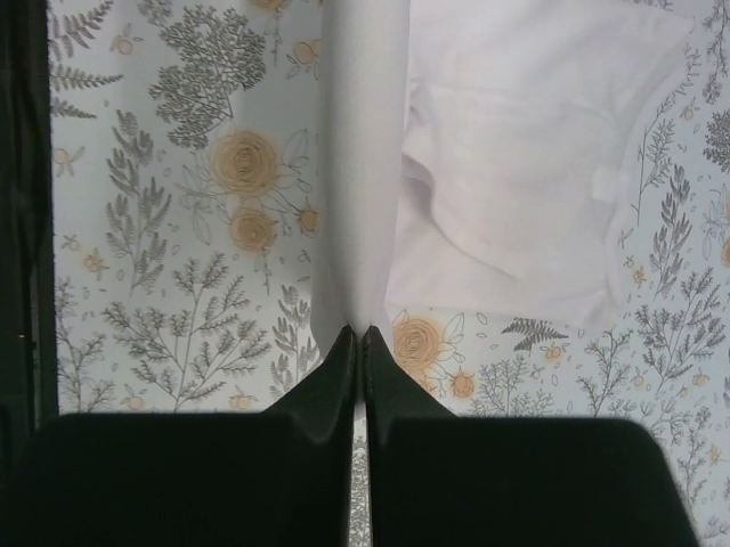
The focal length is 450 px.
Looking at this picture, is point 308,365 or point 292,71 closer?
point 292,71

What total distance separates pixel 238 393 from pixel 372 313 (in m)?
0.196

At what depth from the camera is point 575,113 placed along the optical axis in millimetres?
325

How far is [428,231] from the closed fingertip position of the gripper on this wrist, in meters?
0.181

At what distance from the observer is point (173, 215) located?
0.277m

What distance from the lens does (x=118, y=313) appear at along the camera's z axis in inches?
11.08

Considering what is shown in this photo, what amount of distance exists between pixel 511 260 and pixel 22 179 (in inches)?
12.63

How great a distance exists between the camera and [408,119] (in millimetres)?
295

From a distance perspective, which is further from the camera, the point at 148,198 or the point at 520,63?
the point at 520,63

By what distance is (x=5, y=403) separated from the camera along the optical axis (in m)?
0.276

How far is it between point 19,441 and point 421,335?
0.891 ft

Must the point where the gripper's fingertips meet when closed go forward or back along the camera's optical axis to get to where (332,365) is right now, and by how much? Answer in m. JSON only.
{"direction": "back", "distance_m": 0.042}

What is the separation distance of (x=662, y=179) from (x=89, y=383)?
1.458 feet

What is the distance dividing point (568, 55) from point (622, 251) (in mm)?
156

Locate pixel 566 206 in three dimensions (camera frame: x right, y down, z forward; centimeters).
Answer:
(15.2, -5.4, 33.8)

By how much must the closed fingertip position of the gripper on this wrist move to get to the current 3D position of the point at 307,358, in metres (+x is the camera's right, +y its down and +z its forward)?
(-0.039, 0.037, 0.166)

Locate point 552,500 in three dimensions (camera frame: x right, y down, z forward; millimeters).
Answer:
(13, 15, 30)

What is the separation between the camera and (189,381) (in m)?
0.300

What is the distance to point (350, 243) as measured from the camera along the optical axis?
0.461 feet

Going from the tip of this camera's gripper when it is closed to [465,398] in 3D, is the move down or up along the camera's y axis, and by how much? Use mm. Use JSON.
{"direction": "down", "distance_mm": 75}

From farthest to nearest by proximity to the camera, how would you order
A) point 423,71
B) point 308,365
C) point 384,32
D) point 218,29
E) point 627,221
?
point 627,221
point 308,365
point 423,71
point 218,29
point 384,32

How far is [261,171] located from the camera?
284 millimetres

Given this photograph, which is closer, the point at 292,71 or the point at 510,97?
the point at 292,71

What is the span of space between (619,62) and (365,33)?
286 mm

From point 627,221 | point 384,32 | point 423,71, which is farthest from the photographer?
point 627,221

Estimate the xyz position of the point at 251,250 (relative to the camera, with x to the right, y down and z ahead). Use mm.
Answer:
(-74, -18, 292)

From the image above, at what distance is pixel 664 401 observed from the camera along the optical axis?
0.401 meters
